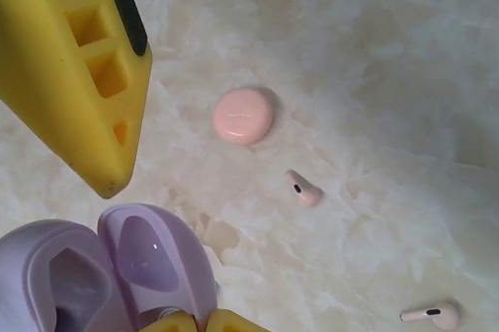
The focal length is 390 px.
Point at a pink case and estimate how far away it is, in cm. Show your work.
Location: (245, 116)
Edges: (213, 116), (273, 116)
Apparent size = 273 − 213 = 60 px
Actual size ≈ 4.8 cm
Distance from the camera = focal length × actual size / apparent size = 390 × 4.8 / 60 = 31.2 cm
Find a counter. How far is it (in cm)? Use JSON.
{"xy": [378, 43], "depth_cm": 32.0}
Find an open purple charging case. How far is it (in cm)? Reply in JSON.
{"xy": [73, 290], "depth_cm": 9.3}
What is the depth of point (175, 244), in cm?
8.8
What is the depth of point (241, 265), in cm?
29.8
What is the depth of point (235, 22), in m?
0.367
